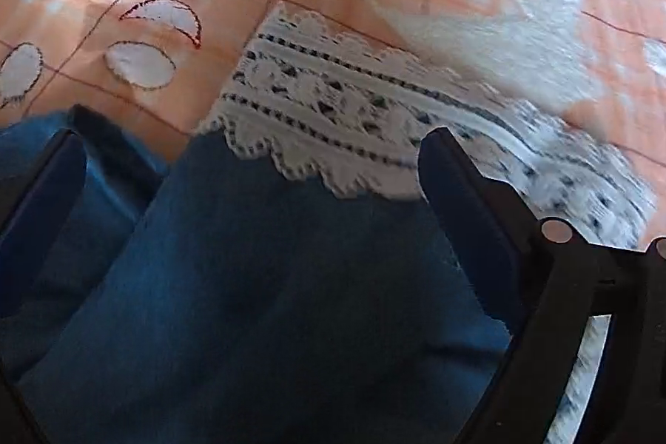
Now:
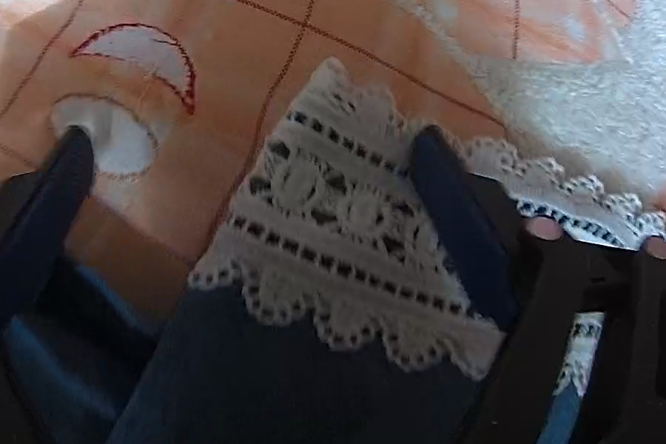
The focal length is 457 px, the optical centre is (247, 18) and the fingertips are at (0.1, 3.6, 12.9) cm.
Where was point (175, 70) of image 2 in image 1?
[188, 24]
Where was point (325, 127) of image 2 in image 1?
[277, 38]
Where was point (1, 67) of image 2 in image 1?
[69, 29]
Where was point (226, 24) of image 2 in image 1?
out of view
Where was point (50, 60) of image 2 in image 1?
[105, 22]
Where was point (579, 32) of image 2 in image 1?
out of view
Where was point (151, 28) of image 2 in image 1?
[172, 0]
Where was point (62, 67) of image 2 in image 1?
[113, 26]
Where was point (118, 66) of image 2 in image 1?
[151, 23]
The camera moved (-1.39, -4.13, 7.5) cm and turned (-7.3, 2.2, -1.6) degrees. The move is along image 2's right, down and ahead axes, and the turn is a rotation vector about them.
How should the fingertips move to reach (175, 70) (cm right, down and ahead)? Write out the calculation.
Same point in image 1: (188, 24)
Lens distortion: small
With the camera's turn undone = (188, 24) rotated by (7.3, -2.2, 1.6) degrees = (170, -37)
Parallax in y = -37 - 70 = -107 px
Pixels from centre = -37 - 18 = -55 px
Depth = (focal length * move down - pixels from centre * move ahead) / parallax = (457 * (-4.13) - (-55) * 7.5) / (-107) = (-1887.41 - (-412.5)) / (-107) = -1474.91 / (-107) = 13.8 cm
Right of the camera = (x - centre x) * depth / focal length = (175 - 247) * 13.8 / 457 = -2.2 cm
Down from the camera = (y - centre y) * depth / focal length = (70 - 18) * 13.8 / 457 = 1.6 cm
Offset = (right, down, depth) - fingertips = (-2.2, 1.6, 13.8) - (0.1, 3.6, 12.9) = (-2.3, -2.0, 0.9) cm
If I closed now, would that point be between the fingertips? maybe
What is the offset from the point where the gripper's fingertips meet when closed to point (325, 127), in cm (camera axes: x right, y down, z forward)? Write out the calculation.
Same point in image 1: (277, 38)
Lens distortion: small
With the camera's turn undone = (277, 38) rotated by (7.3, -2.2, 1.6) degrees = (260, -20)
Parallax in y = -20 - 127 = -147 px
Pixels from centre = -20 - 18 = -38 px
Depth = (focal length * move down - pixels from centre * move ahead) / parallax = (457 * (-4.13) - (-38) * 7.5) / (-147) = (-1887.41 - (-285)) / (-147) = -1602.41 / (-147) = 10.9 cm
Right of the camera = (x - centre x) * depth / focal length = (325 - 247) * 10.9 / 457 = 1.9 cm
Down from the camera = (y - centre y) * depth / focal length = (127 - 18) * 10.9 / 457 = 2.6 cm
Offset = (right, down, depth) - fingertips = (1.9, 2.6, 10.9) - (0.1, 3.6, 12.9) = (1.8, -1.0, -2.0) cm
If I closed now, would that point be between the fingertips? maybe
